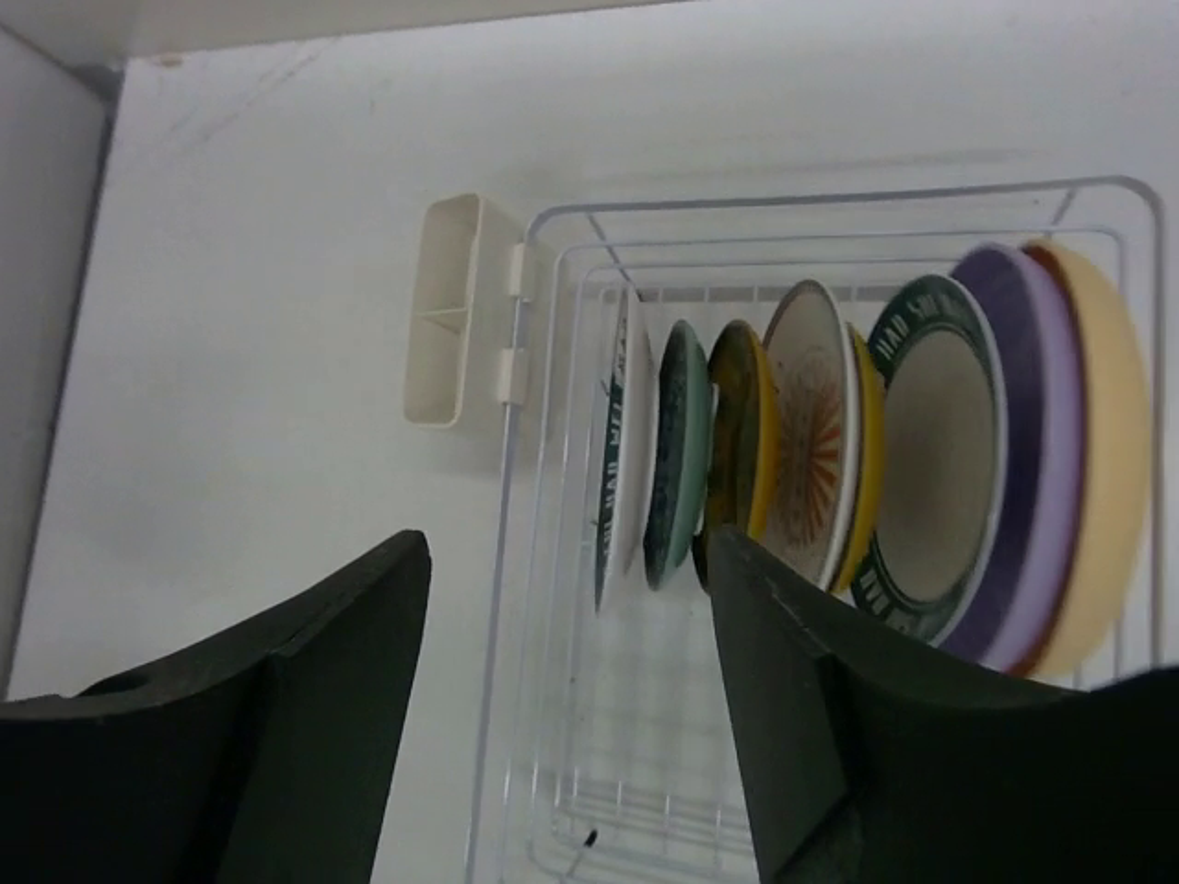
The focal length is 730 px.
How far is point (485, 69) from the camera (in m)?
0.584
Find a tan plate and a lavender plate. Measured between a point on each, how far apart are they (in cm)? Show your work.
Tan plate: pixel (1115, 488), depth ≈ 23.6 cm
Lavender plate: pixel (1004, 621), depth ≈ 26.3 cm
Offset across the image ≈ 5.4 cm
Depth offset = 26.3 − 23.6 = 2.7 cm
Straight-line distance = √(offset across the image² + depth offset²) = √(5.4² + 2.7²) = 6.0 cm
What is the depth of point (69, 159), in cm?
75.8
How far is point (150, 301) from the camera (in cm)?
67.0
